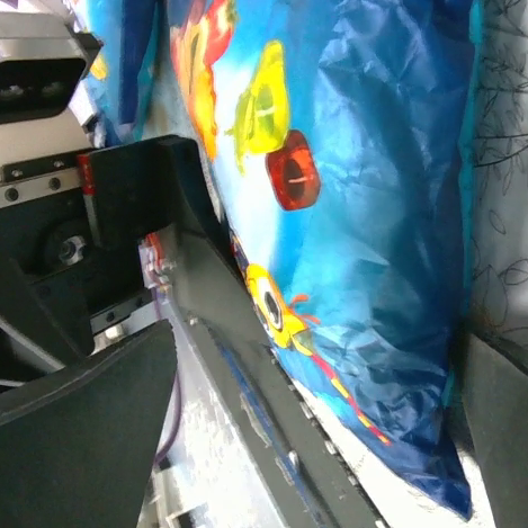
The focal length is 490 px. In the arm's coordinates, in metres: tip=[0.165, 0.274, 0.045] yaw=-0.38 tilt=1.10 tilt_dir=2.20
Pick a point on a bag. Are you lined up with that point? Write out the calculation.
Bag: at (324, 75)
Going straight down, the gripper lands at: (315, 326)
Error right in the picture ≈ 0.008 m
Error up in the picture ≈ 0.071 m
Picture right, in the arm's axes = (cos(yaw), sin(yaw)) = (cos(-0.38), sin(-0.38)) = (0.929, -0.371)
Picture up, in the arm's axes = (-sin(yaw), cos(yaw)) = (0.371, 0.929)
Move = error right * picture right + error up * picture up = 0.008 * (0.929, -0.371) + 0.071 * (0.371, 0.929) = (0.034, 0.063) m
Goal = tip + move = (0.165, 0.274) + (0.034, 0.063) = (0.199, 0.337) m
Length of the move = sqrt(0.034^2 + 0.063^2) = 0.072 m
Lined up (within 0.02 m)? 0.072 >= 0.02, so no
